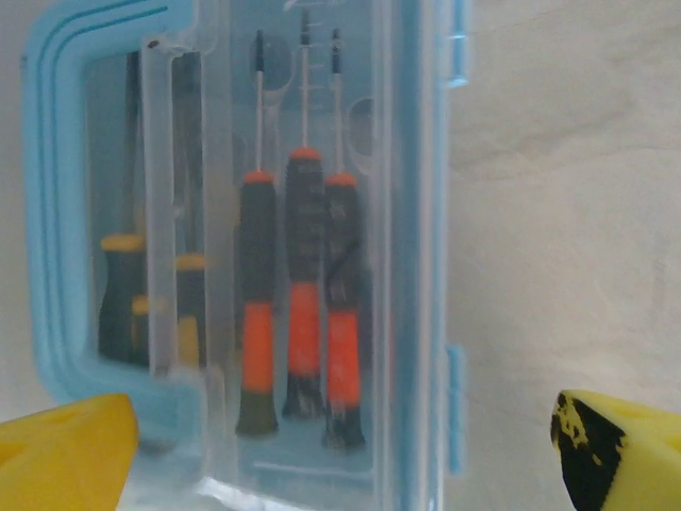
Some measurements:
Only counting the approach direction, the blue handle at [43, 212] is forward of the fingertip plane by 4.6 cm.
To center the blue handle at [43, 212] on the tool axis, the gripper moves 8.7 cm to the left and 3.1 cm up.
